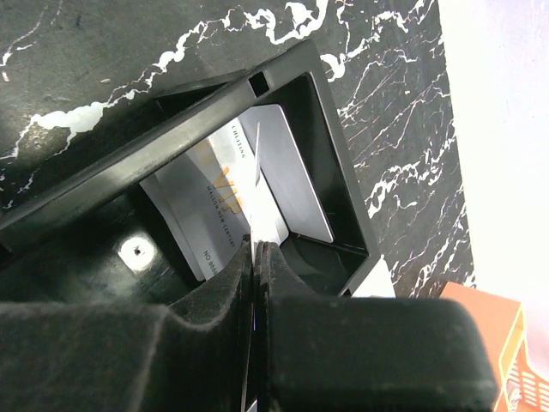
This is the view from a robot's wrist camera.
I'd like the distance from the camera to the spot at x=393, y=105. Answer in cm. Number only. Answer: 31.3
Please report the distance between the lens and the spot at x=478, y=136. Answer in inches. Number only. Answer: 16.4
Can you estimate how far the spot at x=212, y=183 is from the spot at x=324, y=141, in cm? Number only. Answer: 6.2
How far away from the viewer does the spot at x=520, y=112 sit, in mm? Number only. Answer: 368
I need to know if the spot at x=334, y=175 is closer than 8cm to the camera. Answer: no
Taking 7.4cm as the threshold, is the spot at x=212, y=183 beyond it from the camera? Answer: yes
